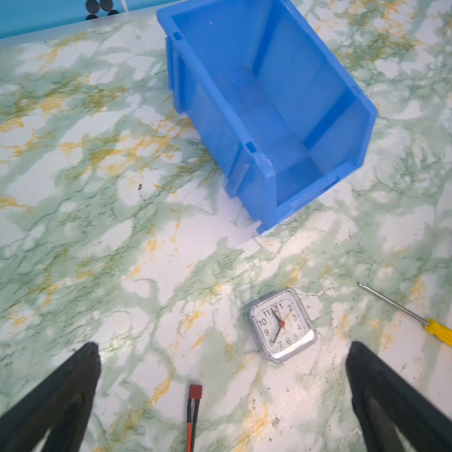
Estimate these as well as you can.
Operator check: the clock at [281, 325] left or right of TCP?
right
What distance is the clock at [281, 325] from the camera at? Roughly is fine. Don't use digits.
twenty-eight centimetres
